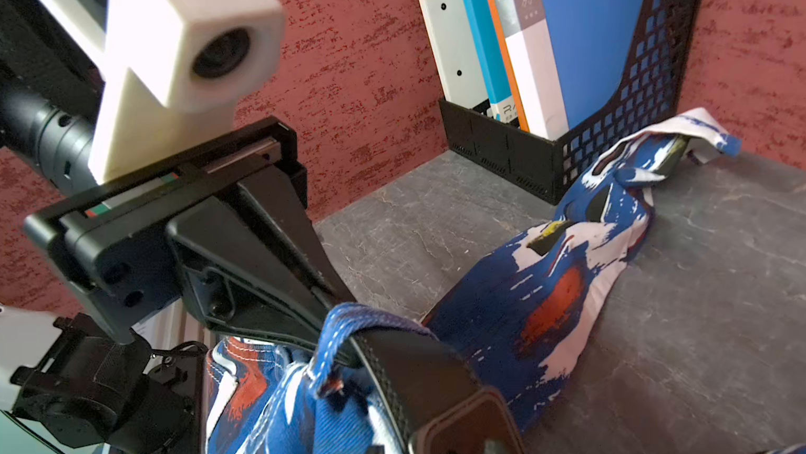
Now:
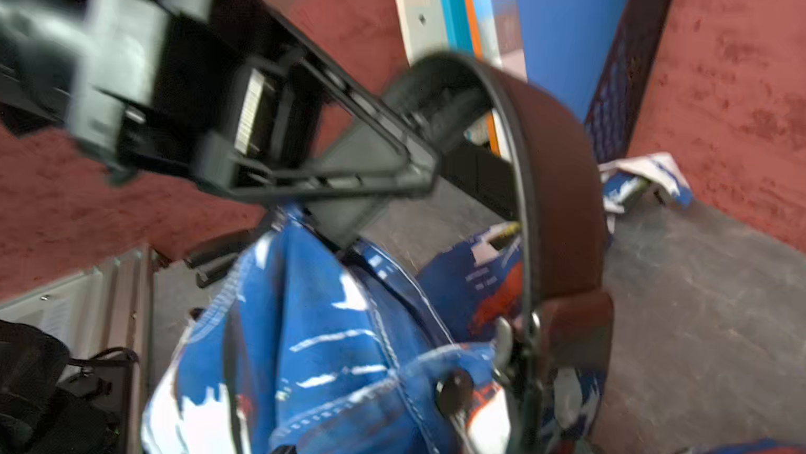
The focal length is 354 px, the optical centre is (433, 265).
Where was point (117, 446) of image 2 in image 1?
[193, 426]
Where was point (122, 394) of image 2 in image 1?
[196, 383]
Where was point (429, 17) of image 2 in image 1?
[450, 2]
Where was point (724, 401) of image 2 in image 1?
[794, 372]
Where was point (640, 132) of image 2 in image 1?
[689, 90]
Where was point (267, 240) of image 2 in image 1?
moved
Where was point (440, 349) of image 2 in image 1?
moved
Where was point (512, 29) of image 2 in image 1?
out of view
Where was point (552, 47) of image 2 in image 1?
[578, 11]
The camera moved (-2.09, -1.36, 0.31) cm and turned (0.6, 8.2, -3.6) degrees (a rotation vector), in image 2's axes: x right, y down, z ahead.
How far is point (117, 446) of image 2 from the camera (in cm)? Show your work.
In image 1: (193, 426)
Lens distortion: small, but non-square pixels can throw off triangulation
Estimated depth ≈ 34.3 cm
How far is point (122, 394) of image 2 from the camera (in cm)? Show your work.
In image 1: (196, 383)
Lens distortion: small
Without the rotation = (196, 383) rotated by (-0.6, -8.2, 3.6) degrees = (105, 383)
Parallax in x = 105 - 122 = -17 px
Pixels from centre = 105 - 433 = -328 px
Depth = (focal length × move right - pixels from centre × move ahead) / parallax = (354 × (-2.09) - (-328) × 0.31) / (-17) = (-739.86 - (-101.68)) / (-17) = -638.18 / (-17) = 37.5 cm
